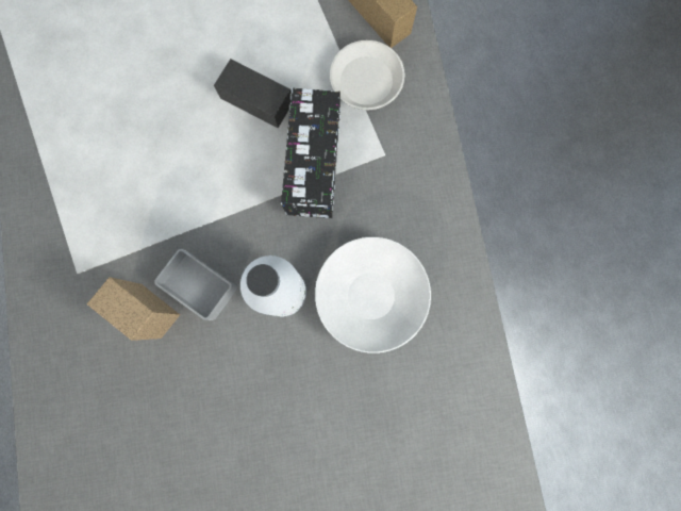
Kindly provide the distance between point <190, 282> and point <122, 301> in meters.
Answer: 0.10
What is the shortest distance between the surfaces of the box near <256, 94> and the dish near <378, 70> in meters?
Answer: 0.05
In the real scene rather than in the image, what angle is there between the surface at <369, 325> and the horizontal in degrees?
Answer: 31
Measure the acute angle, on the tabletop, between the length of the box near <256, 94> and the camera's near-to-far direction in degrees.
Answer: 62
